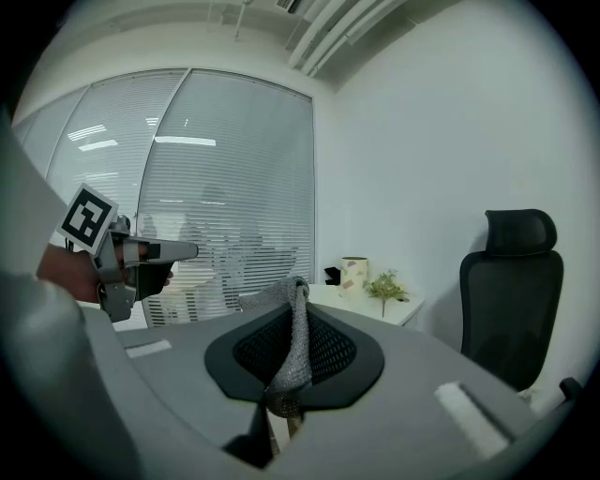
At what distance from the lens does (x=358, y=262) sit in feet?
2.49

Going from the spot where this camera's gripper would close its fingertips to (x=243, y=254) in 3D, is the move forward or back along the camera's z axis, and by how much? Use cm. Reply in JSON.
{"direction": "forward", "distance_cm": 65.7}

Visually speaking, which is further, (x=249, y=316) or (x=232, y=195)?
(x=232, y=195)

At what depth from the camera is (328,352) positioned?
2.67 inches

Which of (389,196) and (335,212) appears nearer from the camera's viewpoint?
(389,196)

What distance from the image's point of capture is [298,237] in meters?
0.92

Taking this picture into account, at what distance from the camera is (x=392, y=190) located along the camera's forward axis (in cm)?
67.8

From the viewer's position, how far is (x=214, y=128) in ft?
2.17

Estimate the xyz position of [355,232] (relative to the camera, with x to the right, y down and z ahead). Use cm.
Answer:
(37.1, -3.5, 92.4)

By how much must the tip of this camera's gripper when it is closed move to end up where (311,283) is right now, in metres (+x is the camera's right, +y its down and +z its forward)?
(0.078, 0.264, 0.827)

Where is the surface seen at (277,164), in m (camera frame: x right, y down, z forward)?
(-0.151, -0.473, 0.853)

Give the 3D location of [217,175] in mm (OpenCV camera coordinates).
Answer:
(-475, -347, 692)

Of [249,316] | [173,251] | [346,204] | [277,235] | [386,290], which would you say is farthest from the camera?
[346,204]

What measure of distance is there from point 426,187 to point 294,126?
959mm

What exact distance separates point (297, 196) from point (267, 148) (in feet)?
1.23

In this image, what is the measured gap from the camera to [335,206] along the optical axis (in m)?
0.99

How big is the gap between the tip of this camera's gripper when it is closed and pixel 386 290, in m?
0.70

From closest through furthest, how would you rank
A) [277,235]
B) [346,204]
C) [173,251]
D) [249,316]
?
[249,316], [173,251], [277,235], [346,204]

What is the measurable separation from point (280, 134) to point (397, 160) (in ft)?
2.53

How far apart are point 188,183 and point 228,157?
27.2cm

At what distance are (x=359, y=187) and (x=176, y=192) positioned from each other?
43.14 inches

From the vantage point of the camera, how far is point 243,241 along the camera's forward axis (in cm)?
76.5

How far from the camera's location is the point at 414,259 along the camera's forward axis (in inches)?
22.97

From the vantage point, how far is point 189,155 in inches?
24.13

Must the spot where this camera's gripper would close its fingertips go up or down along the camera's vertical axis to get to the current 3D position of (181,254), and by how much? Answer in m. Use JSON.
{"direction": "up", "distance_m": 0.029}

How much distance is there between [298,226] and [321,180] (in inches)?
14.26

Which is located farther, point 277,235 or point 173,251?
point 277,235
